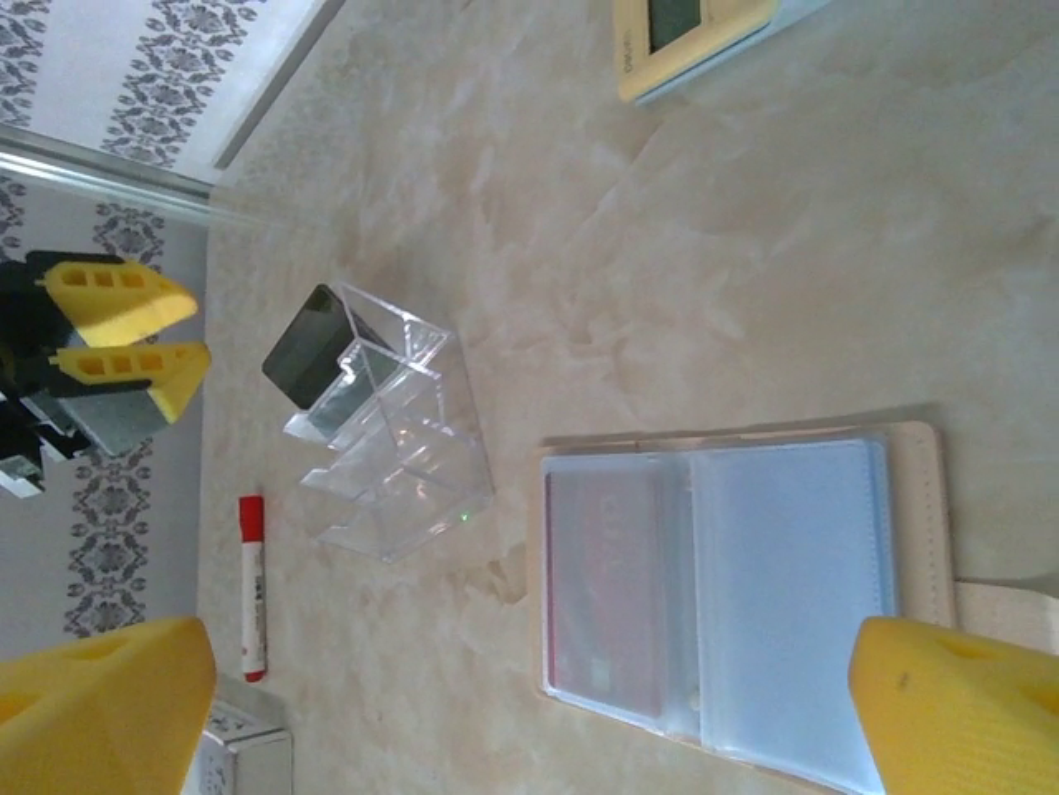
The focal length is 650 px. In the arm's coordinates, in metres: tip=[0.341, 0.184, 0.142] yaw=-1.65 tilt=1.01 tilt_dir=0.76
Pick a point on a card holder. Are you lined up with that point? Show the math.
Card holder: pixel (780, 565)
Spot straight below the gripper: (880, 583)
Offset right in the image ≈ -0.029 m
Offset up in the image ≈ 0.003 m
Image right, in the arm's axes = (cos(yaw), sin(yaw)) = (cos(-1.65), sin(-1.65)) = (-0.079, -0.997)
Image up, in the arm's axes = (-sin(yaw), cos(yaw)) = (0.997, -0.079)
Move = offset right × image right + offset up × image up = -0.029 × (-0.079, -0.997) + 0.003 × (0.997, -0.079) = (0.005, 0.029) m
Goal = tip + move = (0.341, 0.184) + (0.005, 0.029) = (0.346, 0.213) m
Distance to move = √(0.005² + 0.029²) = 0.029 m
Lined up (within 0.02 m)? 0.029 ≥ 0.02, so no
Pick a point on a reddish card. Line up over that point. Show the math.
Reddish card: pixel (604, 582)
Spot straight below the gripper: (880, 583)
Offset right in the image ≈ -0.101 m
Offset up in the image ≈ -0.008 m
Image right, in the arm's axes = (cos(yaw), sin(yaw)) = (cos(-1.65), sin(-1.65)) = (-0.079, -0.997)
Image up, in the arm's axes = (-sin(yaw), cos(yaw)) = (0.997, -0.079)
Move = offset right × image right + offset up × image up = -0.101 × (-0.079, -0.997) + (-0.008) × (0.997, -0.079) = (0.000, 0.101) m
Goal = tip + move = (0.341, 0.184) + (0.000, 0.101) = (0.341, 0.285) m
Distance to move = √(0.000² + 0.101²) = 0.101 m
Already lined up (within 0.02 m)? 0.101 ≥ 0.02, so no
